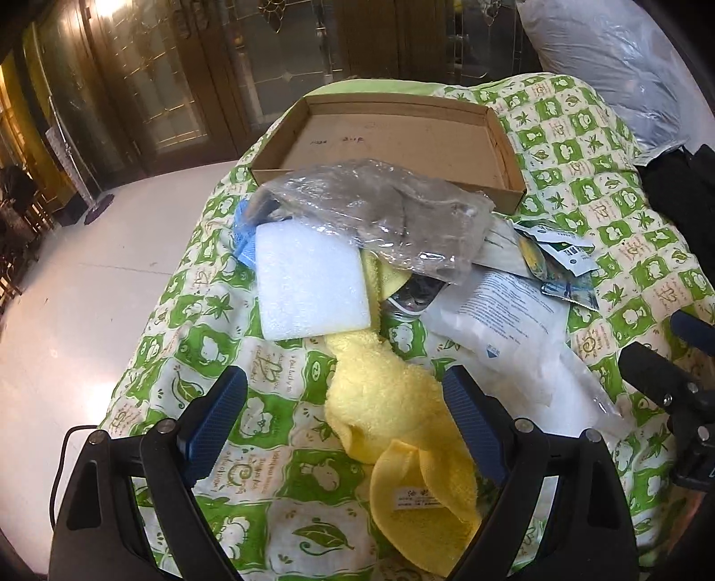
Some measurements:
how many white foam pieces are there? one
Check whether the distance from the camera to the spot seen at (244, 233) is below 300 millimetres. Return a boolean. True
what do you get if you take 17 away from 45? 28
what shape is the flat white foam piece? roughly square
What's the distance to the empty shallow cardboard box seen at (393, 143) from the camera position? 316 millimetres.
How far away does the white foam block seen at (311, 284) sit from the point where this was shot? 172 millimetres.
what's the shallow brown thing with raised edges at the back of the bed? an open cardboard box
